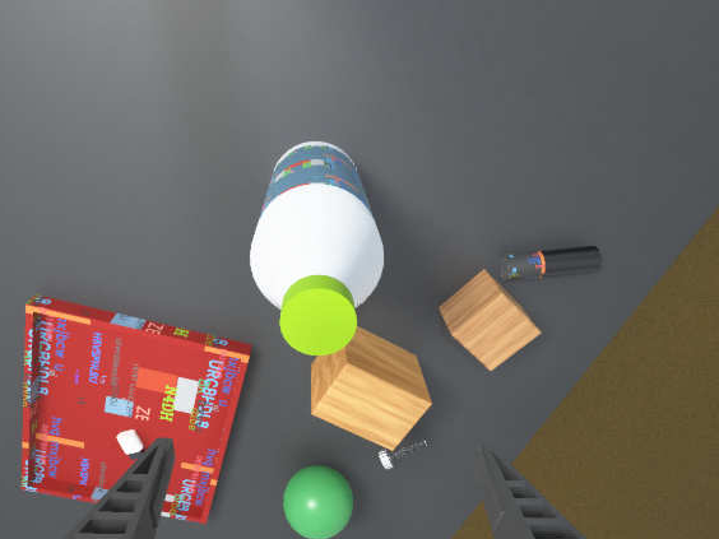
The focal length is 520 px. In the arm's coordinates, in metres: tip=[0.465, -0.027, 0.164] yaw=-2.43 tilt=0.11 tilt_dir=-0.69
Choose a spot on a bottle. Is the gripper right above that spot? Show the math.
Bottle: pixel (316, 247)
Spot straight below the gripper: (321, 336)
Error right in the image ≈ -0.003 m
Error up in the image ≈ 0.025 m
Image right, in the arm's axes = (cos(yaw), sin(yaw)) = (cos(-2.43), sin(-2.43)) = (-0.757, -0.653)
Image up, in the arm's axes = (-sin(yaw), cos(yaw)) = (0.653, -0.757)
Move = error right × image right + error up × image up = -0.003 × (-0.757, -0.653) + 0.025 × (0.653, -0.757) = (0.019, -0.017) m
New position = tip + move = (0.465, -0.027) + (0.019, -0.017) = (0.484, -0.044) m
Length of the move = √(0.019² + (-0.017)²) = 0.025 m
Lined up (within 0.02 m)? 0.025 ≥ 0.02, so no
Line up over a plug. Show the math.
Plug: pixel (130, 444)
Spot straight below the gripper: (321, 336)
Error right in the image ≈ -0.166 m
Error up in the image ≈ -0.241 m
Image right, in the arm's axes = (cos(yaw), sin(yaw)) = (cos(-2.43), sin(-2.43)) = (-0.757, -0.653)
Image up, in the arm's axes = (-sin(yaw), cos(yaw)) = (0.653, -0.757)
Move = error right × image right + error up × image up = -0.166 × (-0.757, -0.653) + (-0.241) × (0.653, -0.757) = (-0.032, 0.291) m
New position = tip + move = (0.465, -0.027) + (-0.032, 0.291) = (0.433, 0.264) m
Length of the move = √((-0.032)² + 0.291²) = 0.293 m
Already lined up (within 0.02 m)? 0.293 ≥ 0.02, so no
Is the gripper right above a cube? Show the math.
Cube: pixel (487, 320)
Spot straight below the gripper: (321, 336)
Error right in the image ≈ 0.130 m
Error up in the image ≈ -0.077 m (measured in the arm's xy plane; from this camera angle, the point appears above the landing spot)
Image right, in the arm's axes = (cos(yaw), sin(yaw)) = (cos(-2.43), sin(-2.43)) = (-0.757, -0.653)
Image up, in the arm's axes = (-sin(yaw), cos(yaw)) = (0.653, -0.757)
Move = error right × image right + error up × image up = 0.130 × (-0.757, -0.653) + (-0.077) × (0.653, -0.757) = (-0.149, -0.027) m
New position = tip + move = (0.465, -0.027) + (-0.149, -0.027) = (0.316, -0.054) m
Length of the move = √((-0.149)² + (-0.027)²) = 0.151 m
Lined up (within 0.02 m)? 0.151 ≥ 0.02, so no
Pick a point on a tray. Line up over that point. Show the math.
Tray: pixel (120, 391)
Spot straight below the gripper: (321, 336)
Error right in the image ≈ -0.173 m
Error up in the image ≈ -0.188 m
Image right, in the arm's axes = (cos(yaw), sin(yaw)) = (cos(-2.43), sin(-2.43)) = (-0.757, -0.653)
Image up, in the arm's axes = (-sin(yaw), cos(yaw)) = (0.653, -0.757)
Move = error right × image right + error up × image up = -0.173 × (-0.757, -0.653) + (-0.188) × (0.653, -0.757) = (0.008, 0.255) m
New position = tip + move = (0.465, -0.027) + (0.008, 0.255) = (0.473, 0.228) m
Length of the move = √(0.008² + 0.255²) = 0.255 m
Already lined up (within 0.02 m)? 0.255 ≥ 0.02, so no
